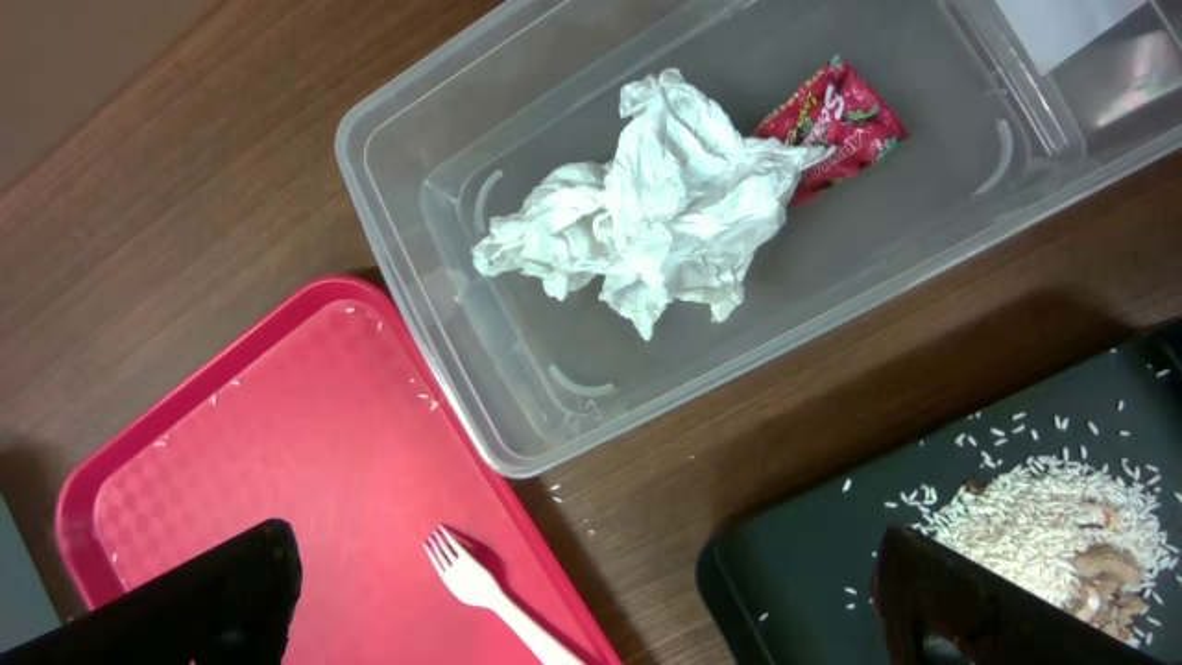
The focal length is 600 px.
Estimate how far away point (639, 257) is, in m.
0.300
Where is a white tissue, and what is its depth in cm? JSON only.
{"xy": [658, 218], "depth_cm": 30.4}
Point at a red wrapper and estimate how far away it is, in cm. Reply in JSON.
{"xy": [835, 113], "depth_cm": 30.6}
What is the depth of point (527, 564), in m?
0.353
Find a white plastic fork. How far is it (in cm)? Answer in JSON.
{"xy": [466, 575], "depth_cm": 35.6}
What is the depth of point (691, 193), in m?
0.308
